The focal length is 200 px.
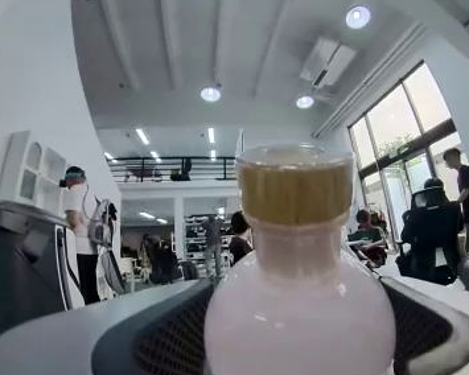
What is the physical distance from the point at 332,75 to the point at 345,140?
2298 mm

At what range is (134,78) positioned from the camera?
5.975 m

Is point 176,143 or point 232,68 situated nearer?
point 232,68

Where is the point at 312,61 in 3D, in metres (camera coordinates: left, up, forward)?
(-1.880, 3.407, 4.472)

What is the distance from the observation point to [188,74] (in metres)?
6.226

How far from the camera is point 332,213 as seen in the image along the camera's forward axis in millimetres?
62

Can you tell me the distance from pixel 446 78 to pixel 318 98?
3890mm

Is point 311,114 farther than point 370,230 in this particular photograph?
Yes

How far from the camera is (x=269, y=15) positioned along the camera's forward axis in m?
4.039

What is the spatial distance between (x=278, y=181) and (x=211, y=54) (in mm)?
6768

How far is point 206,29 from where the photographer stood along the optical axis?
4724mm

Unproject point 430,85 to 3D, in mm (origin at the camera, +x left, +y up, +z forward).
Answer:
(-4249, 2424, 2745)

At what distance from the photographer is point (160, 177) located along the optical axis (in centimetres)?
663.8

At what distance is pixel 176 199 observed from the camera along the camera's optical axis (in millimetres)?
6131

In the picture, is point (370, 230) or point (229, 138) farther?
point (229, 138)

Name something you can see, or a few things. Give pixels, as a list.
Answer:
- bottle [300,327]

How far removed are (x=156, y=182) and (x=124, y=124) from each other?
7.949 feet

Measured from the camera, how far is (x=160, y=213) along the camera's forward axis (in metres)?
7.370
